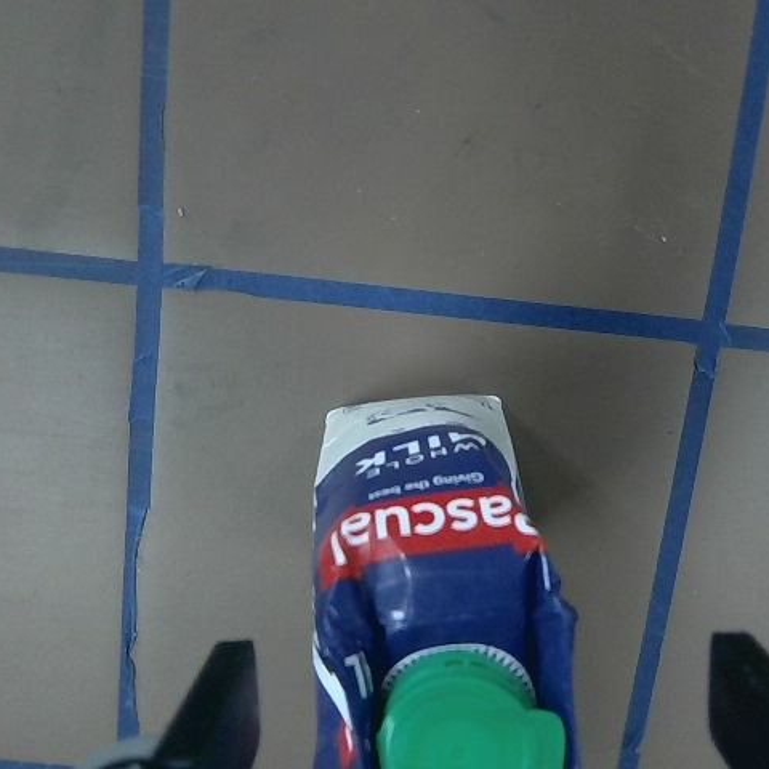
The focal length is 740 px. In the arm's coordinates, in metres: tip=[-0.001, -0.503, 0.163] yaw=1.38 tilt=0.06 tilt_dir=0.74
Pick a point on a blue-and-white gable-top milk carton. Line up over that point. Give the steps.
Blue-and-white gable-top milk carton: pixel (430, 537)
Where the gripper would land: (478, 654)
Offset right in the picture ≈ -0.010 m
Offset up in the picture ≈ 0.028 m
Picture right, in the arm's axes = (cos(yaw), sin(yaw)) = (cos(1.38), sin(1.38)) = (0.190, 0.982)
Picture up, in the arm's axes = (-sin(yaw), cos(yaw)) = (-0.982, 0.190)
Move = offset right × picture right + offset up × picture up = -0.010 × (0.190, 0.982) + 0.028 × (-0.982, 0.190) = (-0.029, -0.005) m
Goal = tip + move = (-0.001, -0.503) + (-0.029, -0.005) = (-0.030, -0.508) m
Length of the move = √((-0.029)² + (-0.005)²) = 0.029 m
Already lined up (within 0.02 m)? 0.029 ≥ 0.02, so no
